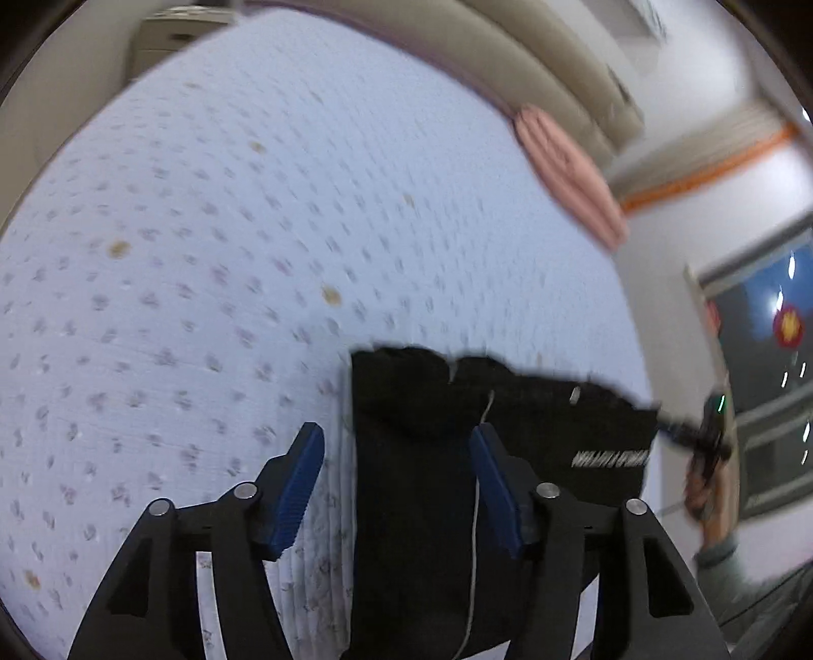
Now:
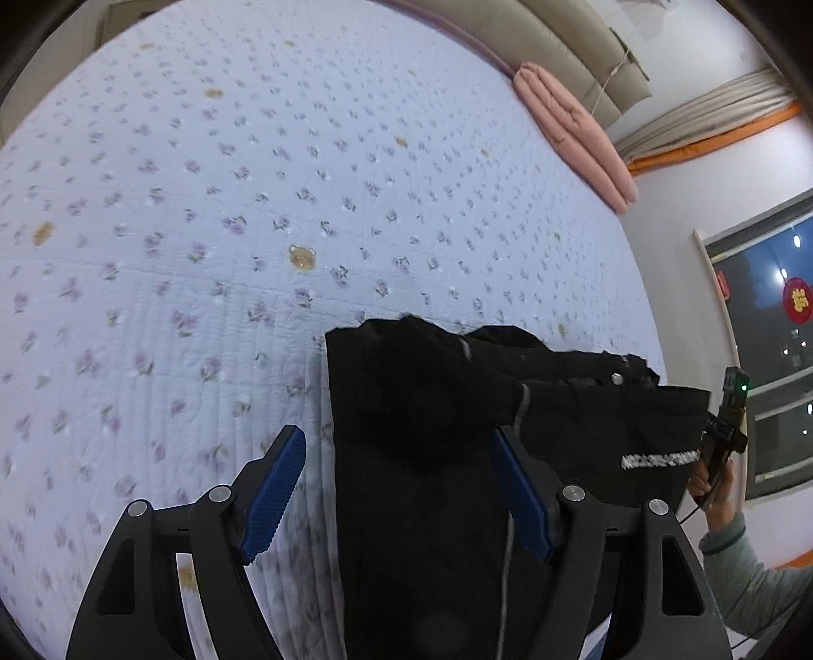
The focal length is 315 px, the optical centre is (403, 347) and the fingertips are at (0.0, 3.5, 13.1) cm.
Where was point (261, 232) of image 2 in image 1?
[302, 274]
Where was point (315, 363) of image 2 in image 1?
[340, 379]
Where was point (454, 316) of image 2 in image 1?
[445, 346]
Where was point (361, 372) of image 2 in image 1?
[375, 382]
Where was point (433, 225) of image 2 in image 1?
[432, 270]
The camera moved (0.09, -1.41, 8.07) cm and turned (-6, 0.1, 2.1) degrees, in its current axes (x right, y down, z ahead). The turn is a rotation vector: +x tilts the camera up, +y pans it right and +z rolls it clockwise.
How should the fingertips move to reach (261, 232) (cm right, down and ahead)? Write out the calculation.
In image 1: (302, 274)
Lens distortion: too large to triangulate
Estimated depth: about 20.2 cm
Right of the camera: about -10.3 cm
Down from the camera: about -8.4 cm
Offset = (right, down, depth) - fingertips = (-10.3, -8.4, 20.2) - (0.0, 3.5, 13.1) = (-10.3, -11.9, 7.1) cm
Between the fingers? no
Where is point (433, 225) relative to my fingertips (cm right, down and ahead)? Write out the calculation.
In image 1: (432, 270)
Lens distortion: too large to triangulate
Estimated depth: about 30.9 cm
Right of the camera: about 3.1 cm
Down from the camera: about -12.8 cm
Offset = (right, down, depth) - fingertips = (3.1, -12.8, 30.9) - (0.0, 3.5, 13.1) = (3.1, -16.3, 17.8) cm
Between the fingers? no
